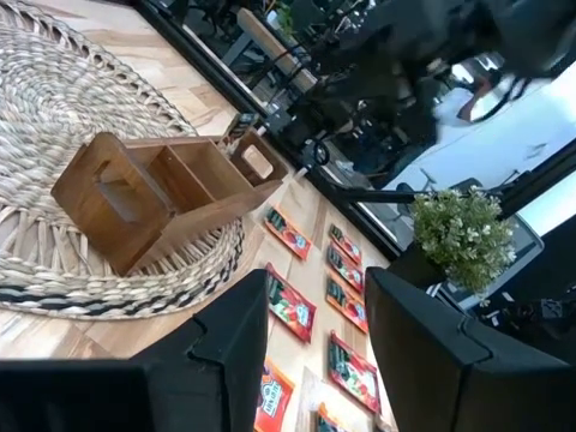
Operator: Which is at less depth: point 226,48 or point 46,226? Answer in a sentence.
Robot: It's point 46,226.
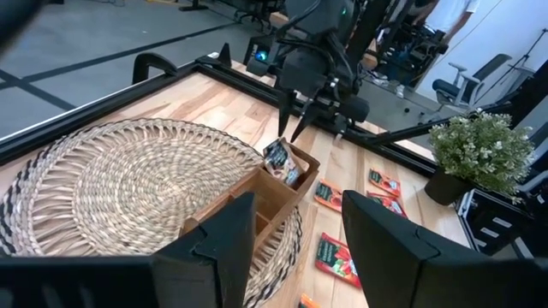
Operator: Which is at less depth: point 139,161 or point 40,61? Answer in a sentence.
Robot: It's point 139,161.
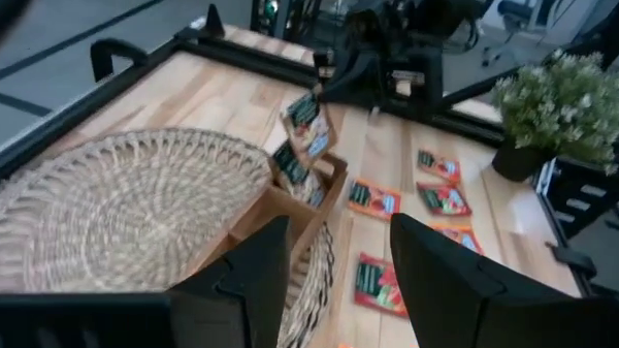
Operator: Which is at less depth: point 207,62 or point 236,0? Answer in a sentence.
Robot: It's point 207,62.
